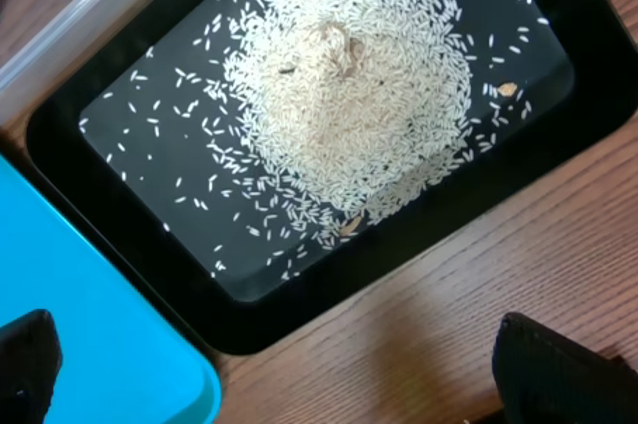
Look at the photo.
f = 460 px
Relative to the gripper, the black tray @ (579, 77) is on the right.
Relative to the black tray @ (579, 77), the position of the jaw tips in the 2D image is lower.
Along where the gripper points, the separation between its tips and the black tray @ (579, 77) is 17.6 centimeters.
